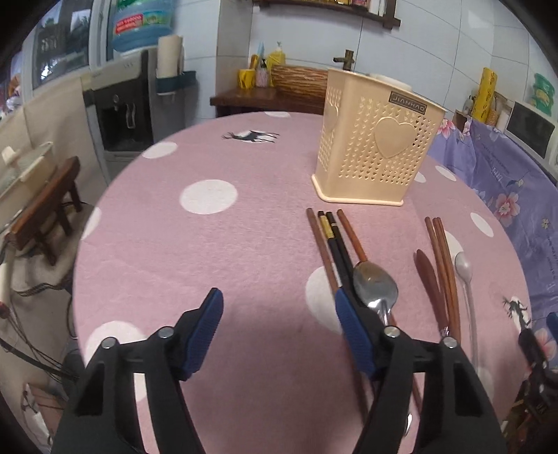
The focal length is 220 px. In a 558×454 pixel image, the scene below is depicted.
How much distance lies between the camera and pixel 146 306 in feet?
0.474

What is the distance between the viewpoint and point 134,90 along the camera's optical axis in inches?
19.69

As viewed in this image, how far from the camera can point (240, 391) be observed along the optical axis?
0.112 meters

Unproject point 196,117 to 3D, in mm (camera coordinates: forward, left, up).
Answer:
(845, 394, 551)

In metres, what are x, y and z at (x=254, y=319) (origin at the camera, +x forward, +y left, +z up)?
(0.151, 0.019, -0.064)

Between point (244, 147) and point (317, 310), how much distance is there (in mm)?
301

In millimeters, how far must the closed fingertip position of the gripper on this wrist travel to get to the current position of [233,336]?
52

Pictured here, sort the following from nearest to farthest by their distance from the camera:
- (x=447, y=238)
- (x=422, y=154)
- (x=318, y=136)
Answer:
(x=422, y=154) → (x=447, y=238) → (x=318, y=136)

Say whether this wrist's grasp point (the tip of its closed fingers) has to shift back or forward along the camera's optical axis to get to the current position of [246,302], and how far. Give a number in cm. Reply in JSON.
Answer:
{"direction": "forward", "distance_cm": 3.0}

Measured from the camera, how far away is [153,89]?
552mm

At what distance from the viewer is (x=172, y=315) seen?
0.471 ft

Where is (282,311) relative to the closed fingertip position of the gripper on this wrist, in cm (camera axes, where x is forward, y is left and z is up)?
(2.8, -0.2, -2.5)

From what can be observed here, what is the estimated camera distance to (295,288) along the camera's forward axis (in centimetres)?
17.4

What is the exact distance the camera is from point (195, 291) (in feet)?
0.529

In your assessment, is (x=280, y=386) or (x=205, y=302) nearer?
(x=205, y=302)

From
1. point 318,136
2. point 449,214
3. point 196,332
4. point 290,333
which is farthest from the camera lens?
point 318,136

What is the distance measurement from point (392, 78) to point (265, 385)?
1383 mm

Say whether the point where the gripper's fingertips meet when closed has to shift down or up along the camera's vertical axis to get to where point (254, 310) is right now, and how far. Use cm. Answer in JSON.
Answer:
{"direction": "down", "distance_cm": 2.4}

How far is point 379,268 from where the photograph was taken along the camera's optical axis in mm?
180

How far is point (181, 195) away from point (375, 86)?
25.2 centimetres

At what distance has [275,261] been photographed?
191 millimetres

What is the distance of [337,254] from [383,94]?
169mm

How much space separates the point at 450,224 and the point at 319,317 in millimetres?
282

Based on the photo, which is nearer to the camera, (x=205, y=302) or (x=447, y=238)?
(x=205, y=302)

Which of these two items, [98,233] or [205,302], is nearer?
[205,302]

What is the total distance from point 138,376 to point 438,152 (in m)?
0.995

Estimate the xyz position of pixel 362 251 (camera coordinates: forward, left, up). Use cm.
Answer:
(20.3, -8.3, -1.8)
